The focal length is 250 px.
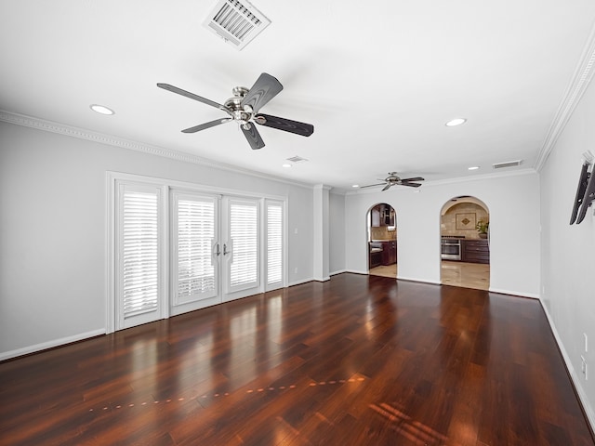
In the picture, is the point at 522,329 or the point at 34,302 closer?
the point at 34,302

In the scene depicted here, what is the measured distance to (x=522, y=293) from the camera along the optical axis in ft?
16.0

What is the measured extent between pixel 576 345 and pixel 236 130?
3.88 metres

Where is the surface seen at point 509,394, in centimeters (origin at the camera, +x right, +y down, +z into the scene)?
(174, 141, 201)

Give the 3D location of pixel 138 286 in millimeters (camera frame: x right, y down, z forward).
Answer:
(-2211, 888, 3424)

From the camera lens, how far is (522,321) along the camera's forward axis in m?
3.58

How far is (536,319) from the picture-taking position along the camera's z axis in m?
3.64

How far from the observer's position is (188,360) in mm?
2572

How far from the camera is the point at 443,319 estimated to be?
3.67 metres

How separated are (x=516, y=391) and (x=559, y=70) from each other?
252 cm

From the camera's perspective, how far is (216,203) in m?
4.38

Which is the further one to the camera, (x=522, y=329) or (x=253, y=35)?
(x=522, y=329)

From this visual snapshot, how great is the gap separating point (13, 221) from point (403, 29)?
12.7 feet

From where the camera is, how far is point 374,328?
3.37 meters

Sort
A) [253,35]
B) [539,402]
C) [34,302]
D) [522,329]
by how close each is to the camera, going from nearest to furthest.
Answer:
1. [253,35]
2. [539,402]
3. [34,302]
4. [522,329]

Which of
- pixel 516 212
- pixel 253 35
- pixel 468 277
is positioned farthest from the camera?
pixel 468 277

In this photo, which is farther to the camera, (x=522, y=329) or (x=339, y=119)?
(x=522, y=329)

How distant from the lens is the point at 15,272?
254 centimetres

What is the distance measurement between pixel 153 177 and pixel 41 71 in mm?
1840

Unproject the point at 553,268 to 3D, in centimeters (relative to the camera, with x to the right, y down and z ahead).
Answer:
(328, 59, 314)

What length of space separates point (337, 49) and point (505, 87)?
1.49 meters

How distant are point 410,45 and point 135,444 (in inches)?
120

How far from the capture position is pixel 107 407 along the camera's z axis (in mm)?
1895
